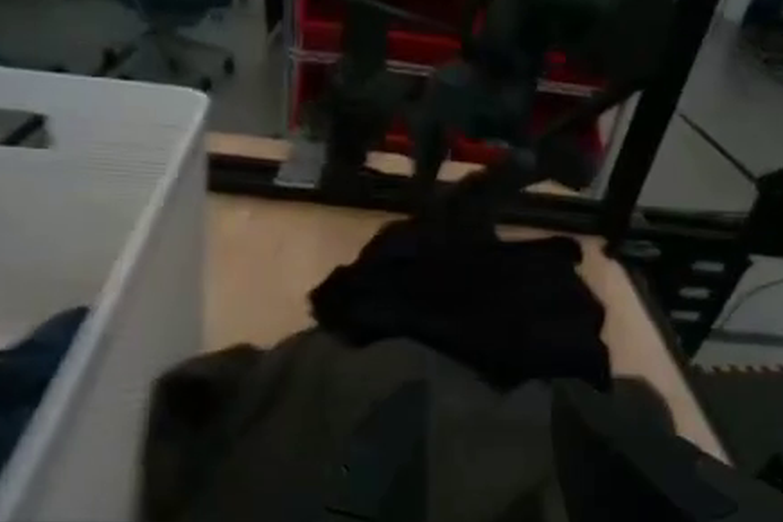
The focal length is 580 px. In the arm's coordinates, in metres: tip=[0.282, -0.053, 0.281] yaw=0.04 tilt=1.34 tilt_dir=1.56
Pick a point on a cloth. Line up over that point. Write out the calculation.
Cloth: at (494, 300)
Where the gripper would land: below the picture
Offset right in the picture ≈ 0.062 m
Offset up in the picture ≈ 0.291 m
Picture right, in the arm's axes = (cos(yaw), sin(yaw)) = (cos(0.04), sin(0.04)) = (0.999, 0.040)
Picture up, in the arm's axes = (-sin(yaw), cos(yaw)) = (-0.040, 0.999)
Move = offset right × picture right + offset up × picture up = 0.062 × (0.999, 0.040) + 0.291 × (-0.040, 0.999) = (0.050, 0.293) m
New position = tip + move = (0.282, -0.053) + (0.050, 0.293) = (0.332, 0.240) m
Distance to move = √(0.050² + 0.293²) = 0.297 m
Lined up before moving (within 0.02 m)? 0.297 ≥ 0.02, so no
